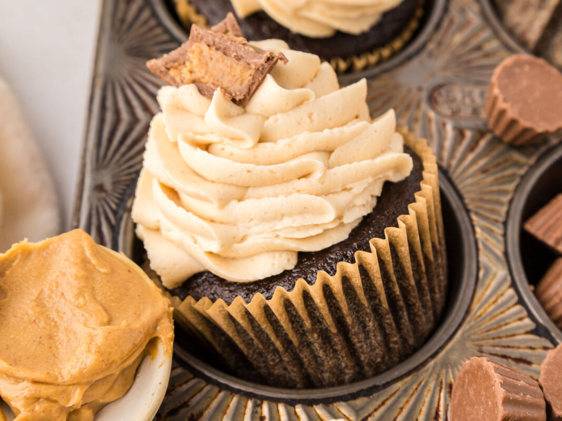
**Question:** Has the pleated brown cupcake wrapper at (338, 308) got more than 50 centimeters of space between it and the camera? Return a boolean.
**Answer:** false

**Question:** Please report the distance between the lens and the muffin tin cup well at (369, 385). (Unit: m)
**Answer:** 0.243

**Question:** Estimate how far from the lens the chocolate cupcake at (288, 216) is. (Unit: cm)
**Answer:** 22.8

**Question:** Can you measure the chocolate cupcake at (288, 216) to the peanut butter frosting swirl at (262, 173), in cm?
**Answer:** 0.9

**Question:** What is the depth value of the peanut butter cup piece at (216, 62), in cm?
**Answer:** 23.1

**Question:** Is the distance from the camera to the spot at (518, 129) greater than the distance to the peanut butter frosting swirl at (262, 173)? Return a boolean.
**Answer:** true

